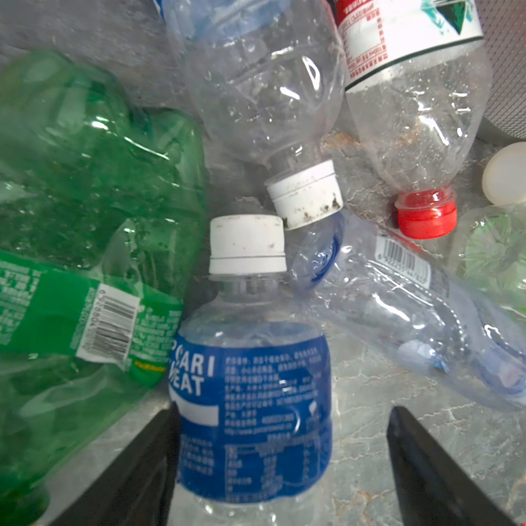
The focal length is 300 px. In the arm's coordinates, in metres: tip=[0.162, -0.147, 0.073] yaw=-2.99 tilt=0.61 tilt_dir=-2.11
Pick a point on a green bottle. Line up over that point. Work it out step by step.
Green bottle: pixel (45, 228)
Spot straight below the gripper: (273, 429)
Error right in the image ≈ -0.068 m
Error up in the image ≈ 0.061 m
Image right, in the arm's axes = (cos(yaw), sin(yaw)) = (cos(-2.99), sin(-2.99)) = (-0.989, -0.151)
Image up, in the arm's axes = (-sin(yaw), cos(yaw)) = (0.151, -0.989)
Move = error right × image right + error up × image up = -0.068 × (-0.989, -0.151) + 0.061 × (0.151, -0.989) = (0.076, -0.050) m
New position = tip + move = (0.162, -0.147) + (0.076, -0.050) = (0.238, -0.197) m
Distance to move = √(0.076² + (-0.050)²) = 0.091 m
Lined up already (within 0.02 m)? 0.091 ≥ 0.02, so no
